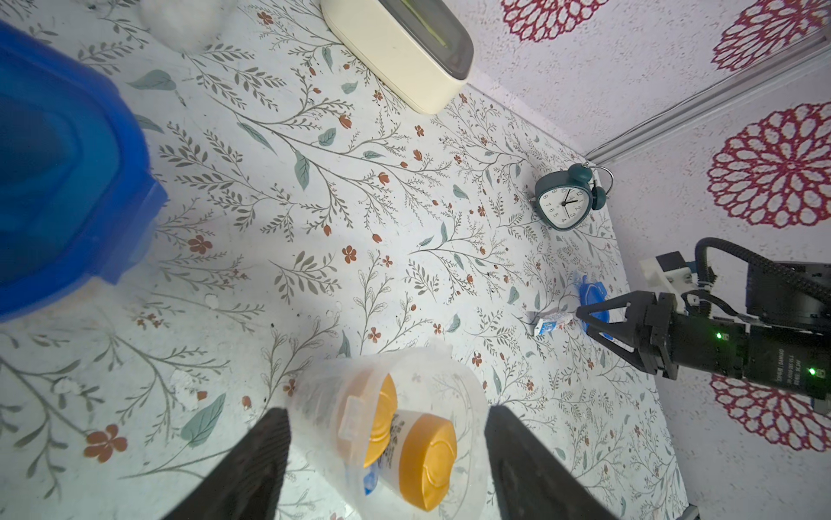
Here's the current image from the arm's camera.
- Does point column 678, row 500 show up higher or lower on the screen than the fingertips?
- In the frame, point column 678, row 500 appears lower than the fingertips.
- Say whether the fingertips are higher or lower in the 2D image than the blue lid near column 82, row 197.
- The fingertips are lower in the 2D image.
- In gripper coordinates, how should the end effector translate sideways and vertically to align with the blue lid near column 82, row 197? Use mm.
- You'd move 96 millimeters left and 63 millimeters up.
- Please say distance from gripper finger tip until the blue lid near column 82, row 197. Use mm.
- Approximately 118 millimeters.
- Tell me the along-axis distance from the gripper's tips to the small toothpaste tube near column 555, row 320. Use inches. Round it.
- Around 12 inches to go.
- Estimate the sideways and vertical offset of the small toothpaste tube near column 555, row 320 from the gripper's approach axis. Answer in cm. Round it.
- You'd move 25 centimeters right and 19 centimeters down.
